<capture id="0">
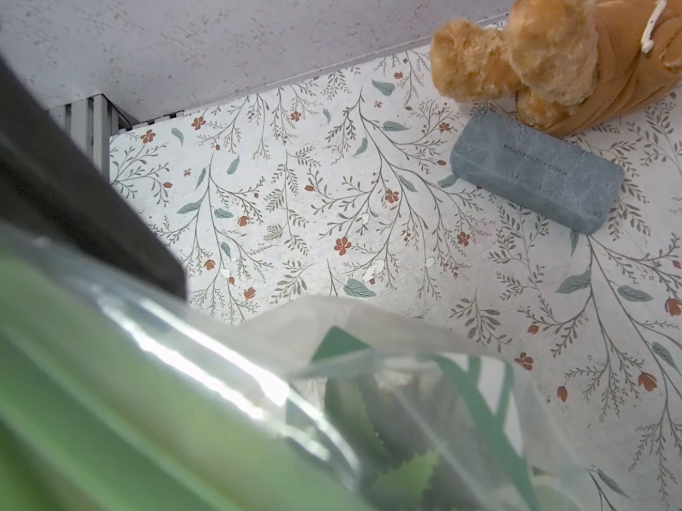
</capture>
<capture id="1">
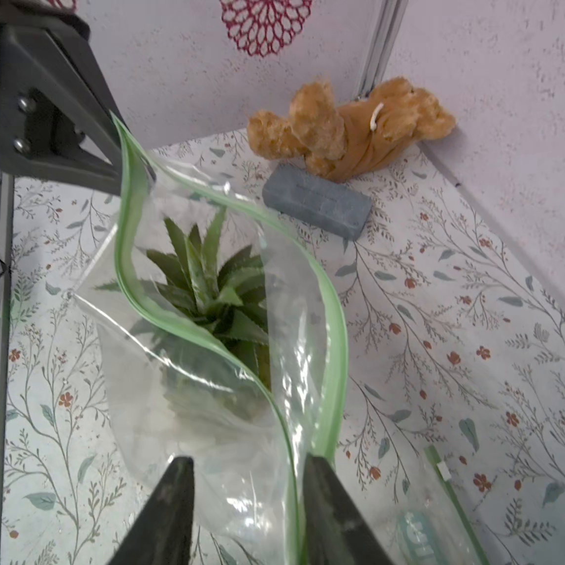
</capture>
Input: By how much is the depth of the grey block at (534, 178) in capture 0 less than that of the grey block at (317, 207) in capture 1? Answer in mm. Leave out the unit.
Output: 151
